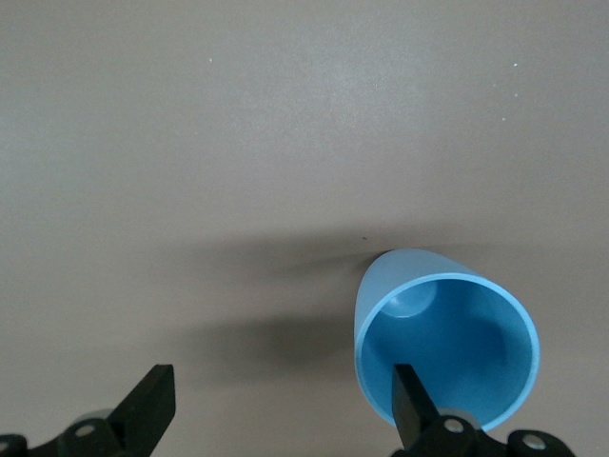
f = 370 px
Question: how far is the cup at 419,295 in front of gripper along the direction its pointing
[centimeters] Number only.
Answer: 8.7

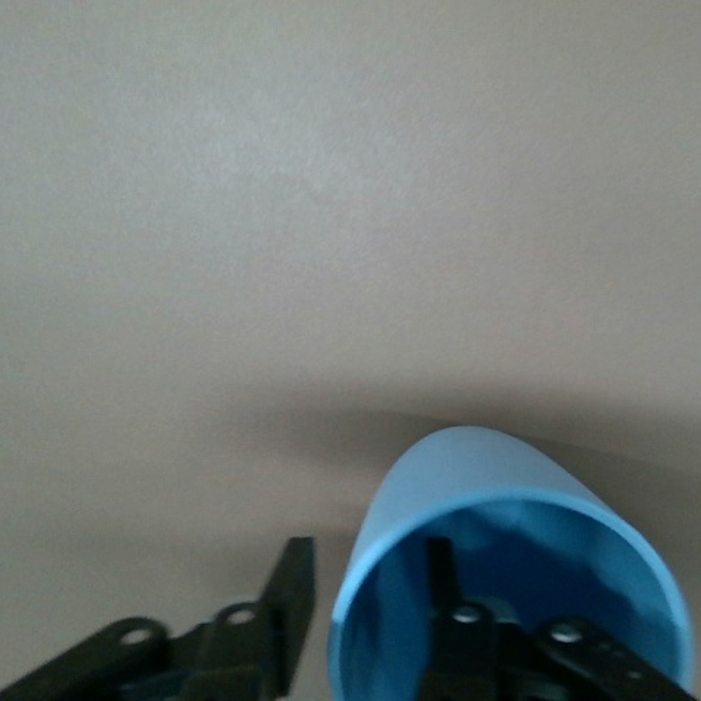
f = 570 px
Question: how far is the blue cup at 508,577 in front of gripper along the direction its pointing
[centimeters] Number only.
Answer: 3.6

